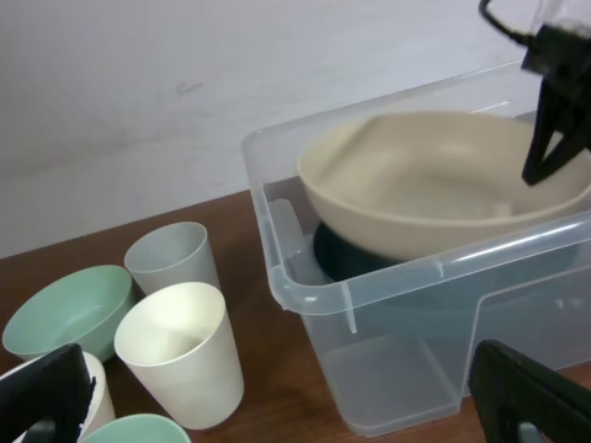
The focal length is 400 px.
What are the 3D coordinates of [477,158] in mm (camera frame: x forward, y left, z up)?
(373, -168, 59)

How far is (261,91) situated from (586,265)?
470 millimetres

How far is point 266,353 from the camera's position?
0.339m

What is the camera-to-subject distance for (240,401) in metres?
0.303

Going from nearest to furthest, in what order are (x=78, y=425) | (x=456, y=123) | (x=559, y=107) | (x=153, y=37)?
(x=78, y=425) → (x=559, y=107) → (x=456, y=123) → (x=153, y=37)

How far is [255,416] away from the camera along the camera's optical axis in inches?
11.44

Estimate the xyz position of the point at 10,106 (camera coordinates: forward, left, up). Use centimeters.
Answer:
(54.0, 39.6, 16.0)

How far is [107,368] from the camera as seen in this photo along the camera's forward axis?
364 mm

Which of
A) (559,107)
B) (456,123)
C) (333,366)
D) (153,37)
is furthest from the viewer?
(153,37)

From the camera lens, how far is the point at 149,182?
24.22 inches

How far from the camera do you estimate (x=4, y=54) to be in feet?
1.681

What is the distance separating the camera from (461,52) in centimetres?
59.4

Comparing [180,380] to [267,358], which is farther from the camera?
[267,358]

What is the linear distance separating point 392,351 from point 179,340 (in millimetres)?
175

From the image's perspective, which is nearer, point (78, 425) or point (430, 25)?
point (78, 425)

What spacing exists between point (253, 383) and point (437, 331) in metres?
0.166

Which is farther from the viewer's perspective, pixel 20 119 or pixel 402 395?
pixel 20 119

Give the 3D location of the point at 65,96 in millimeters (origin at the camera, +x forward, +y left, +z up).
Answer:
(545, 320, 174)

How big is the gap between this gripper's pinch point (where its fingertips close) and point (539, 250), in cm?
14.7

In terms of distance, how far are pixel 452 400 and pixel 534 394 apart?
207mm

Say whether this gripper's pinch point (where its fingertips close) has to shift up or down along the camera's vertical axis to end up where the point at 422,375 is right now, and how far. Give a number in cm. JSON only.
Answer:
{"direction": "down", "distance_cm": 5.6}

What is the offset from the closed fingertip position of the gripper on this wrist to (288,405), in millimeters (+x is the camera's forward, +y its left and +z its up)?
(198, 2, -102)

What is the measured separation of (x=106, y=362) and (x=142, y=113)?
1.155 ft

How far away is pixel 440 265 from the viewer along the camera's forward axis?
0.180 meters

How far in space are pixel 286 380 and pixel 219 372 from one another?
6.7 centimetres

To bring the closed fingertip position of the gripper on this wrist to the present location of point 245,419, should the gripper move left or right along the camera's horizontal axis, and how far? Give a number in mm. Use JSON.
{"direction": "left", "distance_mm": 33}

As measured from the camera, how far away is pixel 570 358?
0.261 metres
